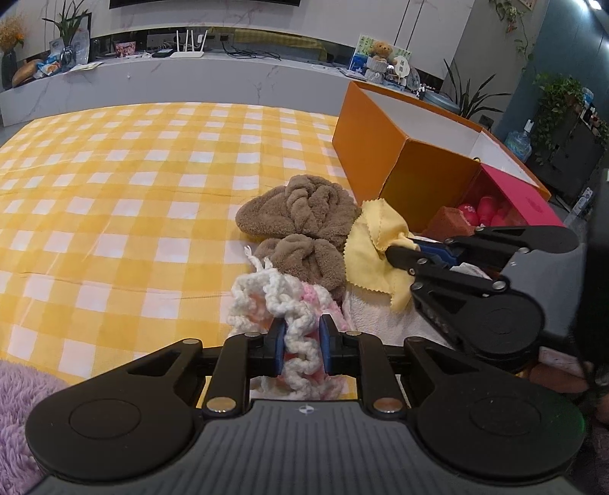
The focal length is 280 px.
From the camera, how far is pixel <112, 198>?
259 mm
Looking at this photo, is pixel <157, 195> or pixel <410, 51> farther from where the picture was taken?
Pixel <410, 51>
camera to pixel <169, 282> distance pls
214 mm
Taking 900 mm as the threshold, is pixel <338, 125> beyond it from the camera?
Nope
